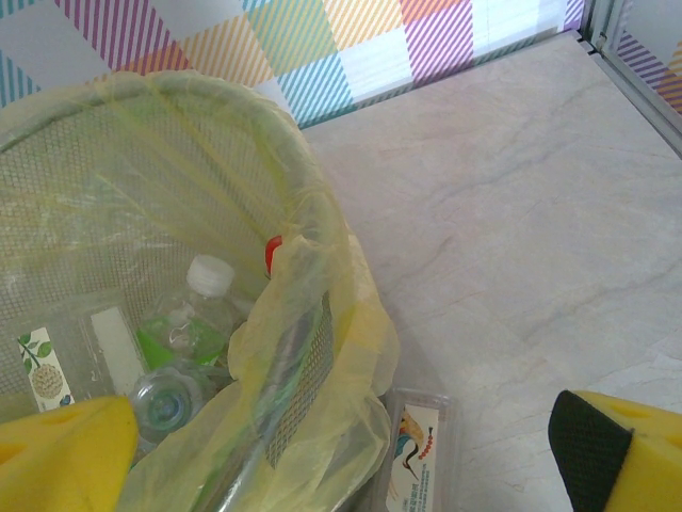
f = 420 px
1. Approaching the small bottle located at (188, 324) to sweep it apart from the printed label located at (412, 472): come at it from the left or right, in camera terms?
Right
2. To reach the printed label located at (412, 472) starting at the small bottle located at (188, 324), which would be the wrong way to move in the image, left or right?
Left
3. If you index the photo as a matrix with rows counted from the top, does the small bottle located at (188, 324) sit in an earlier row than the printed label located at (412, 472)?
Yes
